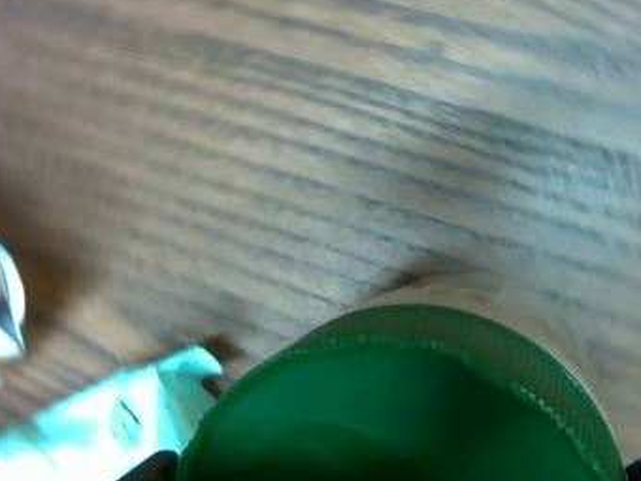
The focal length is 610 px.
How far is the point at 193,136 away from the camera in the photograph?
0.588 feet

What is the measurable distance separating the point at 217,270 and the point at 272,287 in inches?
0.64

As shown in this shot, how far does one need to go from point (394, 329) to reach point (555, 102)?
107 mm

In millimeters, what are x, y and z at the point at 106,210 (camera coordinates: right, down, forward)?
(-59, -8, 186)

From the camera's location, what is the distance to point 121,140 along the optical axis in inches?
7.24

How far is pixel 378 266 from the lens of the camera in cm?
16.9

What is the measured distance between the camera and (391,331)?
76 millimetres

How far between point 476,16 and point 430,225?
0.06 m

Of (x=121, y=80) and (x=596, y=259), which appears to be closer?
(x=596, y=259)

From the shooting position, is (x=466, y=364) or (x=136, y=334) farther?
(x=136, y=334)

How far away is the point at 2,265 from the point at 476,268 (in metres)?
0.12

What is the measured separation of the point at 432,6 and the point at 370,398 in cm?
12.4

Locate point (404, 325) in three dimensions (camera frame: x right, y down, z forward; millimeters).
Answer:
(11, 11, 78)

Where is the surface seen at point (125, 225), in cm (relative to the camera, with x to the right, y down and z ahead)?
(-5.4, -0.4, 18.4)

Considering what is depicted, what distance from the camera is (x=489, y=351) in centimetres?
7.4

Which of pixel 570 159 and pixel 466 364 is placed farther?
pixel 570 159

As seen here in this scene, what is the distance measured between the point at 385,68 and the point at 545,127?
0.151ft

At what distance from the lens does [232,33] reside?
0.18 meters

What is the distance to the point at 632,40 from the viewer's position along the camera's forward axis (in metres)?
0.15

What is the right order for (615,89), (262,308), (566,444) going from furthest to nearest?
(262,308)
(615,89)
(566,444)

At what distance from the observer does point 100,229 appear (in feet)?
0.61

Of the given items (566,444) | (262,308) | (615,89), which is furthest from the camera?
(262,308)

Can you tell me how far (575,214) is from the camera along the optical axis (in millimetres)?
156
